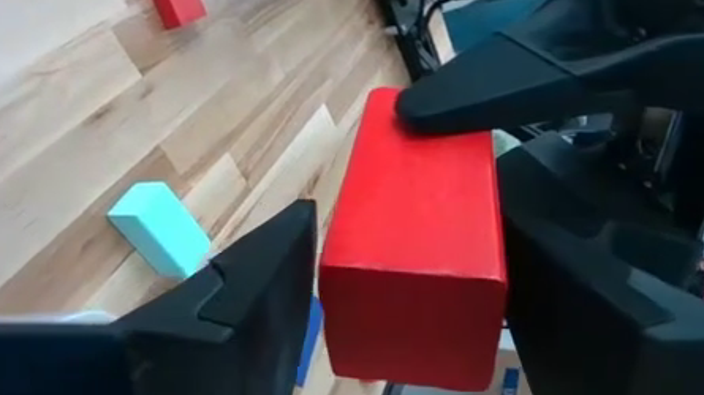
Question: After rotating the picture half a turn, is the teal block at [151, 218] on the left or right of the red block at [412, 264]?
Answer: right

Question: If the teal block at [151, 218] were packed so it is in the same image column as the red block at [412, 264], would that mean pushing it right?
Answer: yes

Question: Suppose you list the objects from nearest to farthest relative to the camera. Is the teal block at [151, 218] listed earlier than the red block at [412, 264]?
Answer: no

